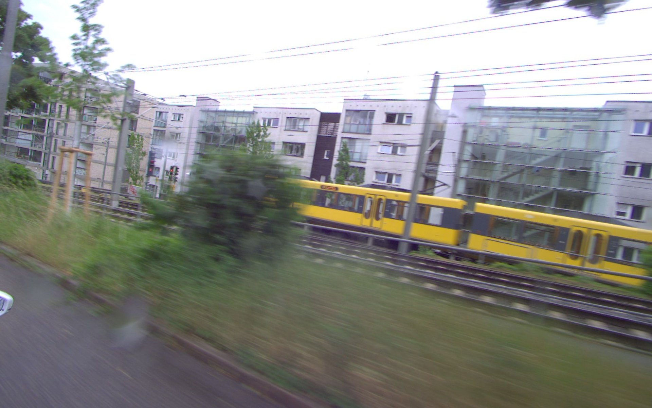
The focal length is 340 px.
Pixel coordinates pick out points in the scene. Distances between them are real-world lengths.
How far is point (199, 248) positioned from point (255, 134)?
126 feet

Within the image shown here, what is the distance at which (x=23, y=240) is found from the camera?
5.85m

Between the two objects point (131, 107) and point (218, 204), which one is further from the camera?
point (131, 107)

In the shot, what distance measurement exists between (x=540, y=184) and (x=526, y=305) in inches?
961

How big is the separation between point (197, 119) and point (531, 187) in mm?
40069

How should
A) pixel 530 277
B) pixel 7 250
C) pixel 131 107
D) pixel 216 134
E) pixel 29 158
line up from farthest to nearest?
pixel 29 158 → pixel 216 134 → pixel 131 107 → pixel 530 277 → pixel 7 250

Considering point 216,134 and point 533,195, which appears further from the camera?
point 216,134

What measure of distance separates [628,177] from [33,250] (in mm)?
30443

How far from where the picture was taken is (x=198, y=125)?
45.3 metres

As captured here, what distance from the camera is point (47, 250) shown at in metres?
5.53

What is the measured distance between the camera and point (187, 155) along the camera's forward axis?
157 ft

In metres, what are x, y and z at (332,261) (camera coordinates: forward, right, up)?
(4.04, 0.07, -0.56)

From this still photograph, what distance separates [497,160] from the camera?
2609cm

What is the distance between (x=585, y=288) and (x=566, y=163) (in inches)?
810

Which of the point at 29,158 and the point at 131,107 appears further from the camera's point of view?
the point at 29,158

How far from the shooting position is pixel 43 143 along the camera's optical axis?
59.0 m

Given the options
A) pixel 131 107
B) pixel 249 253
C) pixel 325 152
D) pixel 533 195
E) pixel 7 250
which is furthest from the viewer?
pixel 325 152

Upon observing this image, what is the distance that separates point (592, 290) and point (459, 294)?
5462mm

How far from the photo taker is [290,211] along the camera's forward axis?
14.1ft

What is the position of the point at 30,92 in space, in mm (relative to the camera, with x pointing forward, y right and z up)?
(13104, -11615, 4510)

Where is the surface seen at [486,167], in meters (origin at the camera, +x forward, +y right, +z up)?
(29.56, 14.01, 3.92)

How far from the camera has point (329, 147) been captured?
119ft

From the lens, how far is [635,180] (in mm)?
22284
